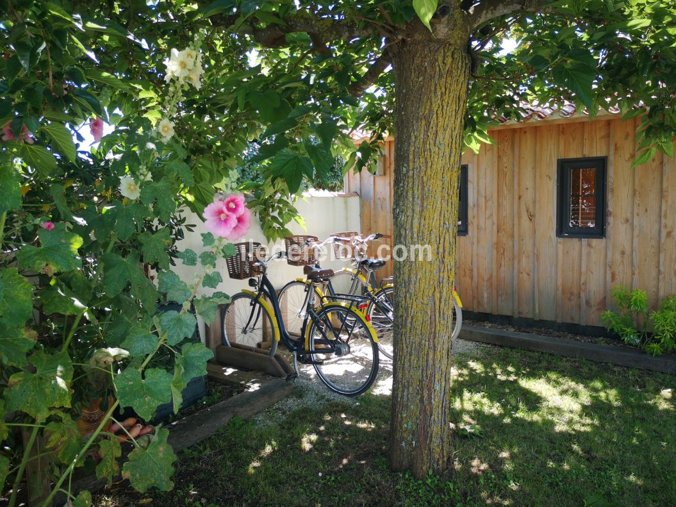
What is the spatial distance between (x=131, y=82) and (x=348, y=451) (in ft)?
8.40

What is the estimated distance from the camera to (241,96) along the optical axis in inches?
82.8

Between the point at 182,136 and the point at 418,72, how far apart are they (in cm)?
134

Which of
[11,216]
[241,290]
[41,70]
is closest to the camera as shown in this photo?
[41,70]

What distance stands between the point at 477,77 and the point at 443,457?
2.33 metres

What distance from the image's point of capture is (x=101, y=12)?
8.27ft

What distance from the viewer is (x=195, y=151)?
2645 millimetres

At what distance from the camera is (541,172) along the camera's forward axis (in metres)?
5.99

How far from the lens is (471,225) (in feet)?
21.7

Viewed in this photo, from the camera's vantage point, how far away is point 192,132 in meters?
2.64

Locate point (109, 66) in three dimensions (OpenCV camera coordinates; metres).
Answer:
(-1.28, -1.05, 2.67)

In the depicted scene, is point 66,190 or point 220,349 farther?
point 220,349

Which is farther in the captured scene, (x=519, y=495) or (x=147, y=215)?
(x=519, y=495)

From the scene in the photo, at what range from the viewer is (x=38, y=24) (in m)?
1.36

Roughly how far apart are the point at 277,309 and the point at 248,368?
635mm

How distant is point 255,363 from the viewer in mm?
4674

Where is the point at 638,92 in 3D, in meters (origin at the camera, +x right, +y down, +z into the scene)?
(1.75, -0.94, 2.78)

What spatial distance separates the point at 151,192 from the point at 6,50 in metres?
0.83

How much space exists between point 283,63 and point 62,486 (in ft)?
9.40

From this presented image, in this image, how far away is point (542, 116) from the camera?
17.6 ft

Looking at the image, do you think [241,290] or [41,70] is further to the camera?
[241,290]

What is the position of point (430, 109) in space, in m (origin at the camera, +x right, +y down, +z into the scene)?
(0.51, -0.79, 2.62)

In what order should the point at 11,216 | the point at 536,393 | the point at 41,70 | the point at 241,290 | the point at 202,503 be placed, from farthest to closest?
the point at 241,290, the point at 536,393, the point at 202,503, the point at 11,216, the point at 41,70
